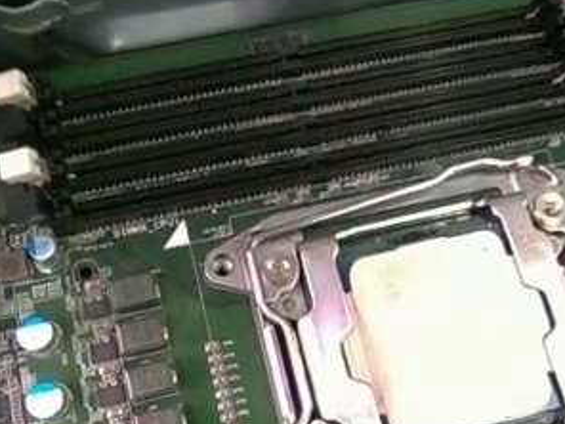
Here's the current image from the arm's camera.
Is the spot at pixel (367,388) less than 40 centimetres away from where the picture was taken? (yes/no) Yes.
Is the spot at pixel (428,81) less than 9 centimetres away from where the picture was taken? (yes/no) No.
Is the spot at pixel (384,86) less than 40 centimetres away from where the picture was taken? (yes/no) Yes.
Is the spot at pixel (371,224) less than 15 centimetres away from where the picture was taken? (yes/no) No.
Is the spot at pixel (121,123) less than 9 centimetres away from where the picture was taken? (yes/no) No.
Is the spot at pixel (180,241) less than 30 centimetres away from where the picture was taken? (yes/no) Yes.
